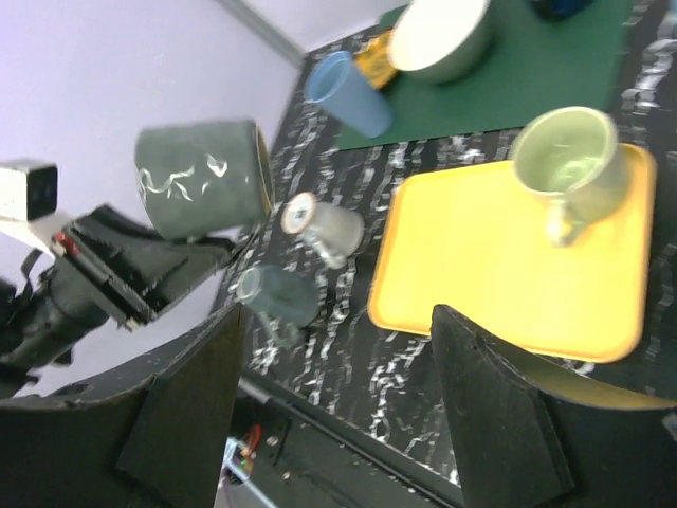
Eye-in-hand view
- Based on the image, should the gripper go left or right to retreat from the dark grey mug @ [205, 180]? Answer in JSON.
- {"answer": "right"}
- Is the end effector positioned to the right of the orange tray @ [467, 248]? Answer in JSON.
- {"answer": false}
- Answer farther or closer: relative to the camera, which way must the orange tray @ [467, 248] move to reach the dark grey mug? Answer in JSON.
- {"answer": "closer"}
